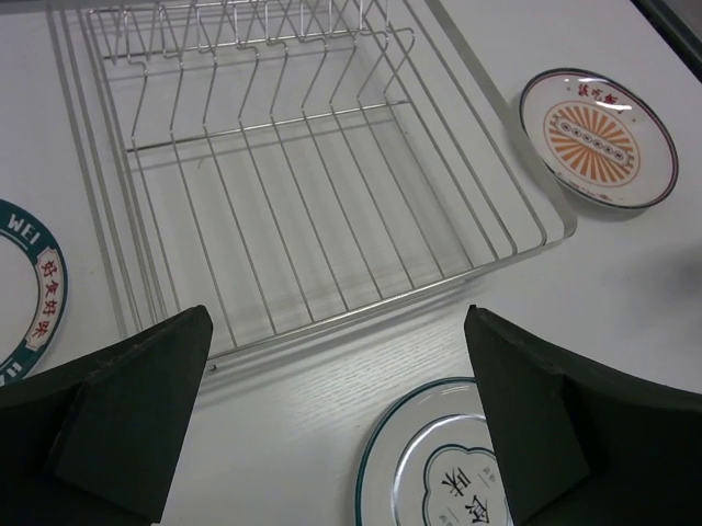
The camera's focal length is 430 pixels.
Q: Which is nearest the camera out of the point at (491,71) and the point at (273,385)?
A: the point at (273,385)
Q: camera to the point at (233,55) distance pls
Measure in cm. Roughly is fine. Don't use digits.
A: forty-five centimetres
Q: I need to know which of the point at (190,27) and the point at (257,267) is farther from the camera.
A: the point at (190,27)
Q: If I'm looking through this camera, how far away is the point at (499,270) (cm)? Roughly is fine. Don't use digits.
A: forty-one centimetres
